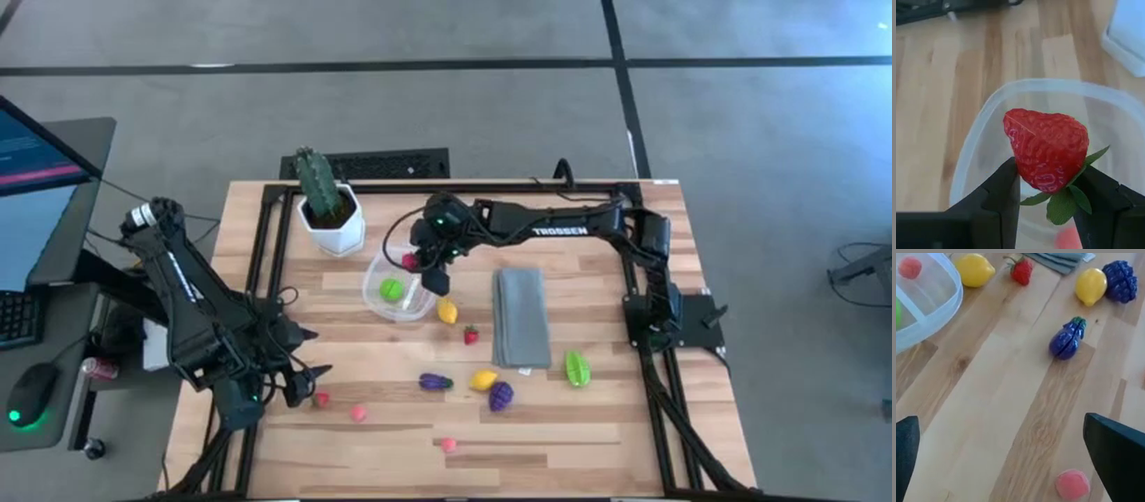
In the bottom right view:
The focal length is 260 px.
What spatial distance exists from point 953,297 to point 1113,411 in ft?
0.774

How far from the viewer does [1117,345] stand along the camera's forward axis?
0.392m

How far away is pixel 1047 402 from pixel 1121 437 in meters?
0.231

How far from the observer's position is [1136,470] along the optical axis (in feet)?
0.269

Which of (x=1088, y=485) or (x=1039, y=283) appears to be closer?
(x=1088, y=485)

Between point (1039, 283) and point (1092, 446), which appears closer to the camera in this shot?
point (1092, 446)

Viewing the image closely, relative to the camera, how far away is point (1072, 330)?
0.343 m

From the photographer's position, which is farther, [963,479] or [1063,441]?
[1063,441]

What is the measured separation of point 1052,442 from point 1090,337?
16.7 cm

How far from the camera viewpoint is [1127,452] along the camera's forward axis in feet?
0.279

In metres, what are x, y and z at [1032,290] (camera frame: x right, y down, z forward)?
(0.016, -0.131, 0.399)

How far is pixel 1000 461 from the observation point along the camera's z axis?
270 millimetres

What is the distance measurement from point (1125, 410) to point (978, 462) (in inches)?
7.66

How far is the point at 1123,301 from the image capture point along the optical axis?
0.421 meters

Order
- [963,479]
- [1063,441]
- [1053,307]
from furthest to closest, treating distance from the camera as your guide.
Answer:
[1053,307] > [1063,441] > [963,479]

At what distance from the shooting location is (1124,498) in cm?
8.7

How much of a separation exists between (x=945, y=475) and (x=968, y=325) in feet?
0.628

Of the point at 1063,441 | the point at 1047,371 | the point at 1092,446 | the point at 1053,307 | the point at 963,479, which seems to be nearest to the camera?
the point at 1092,446

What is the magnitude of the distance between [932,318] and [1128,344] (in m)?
0.279

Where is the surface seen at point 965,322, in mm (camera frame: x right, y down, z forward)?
(-74, -73, 340)

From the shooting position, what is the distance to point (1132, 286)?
409 mm

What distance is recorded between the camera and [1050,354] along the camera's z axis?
0.354 m

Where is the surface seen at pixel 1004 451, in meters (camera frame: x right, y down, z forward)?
(-0.017, 0.079, 0.276)
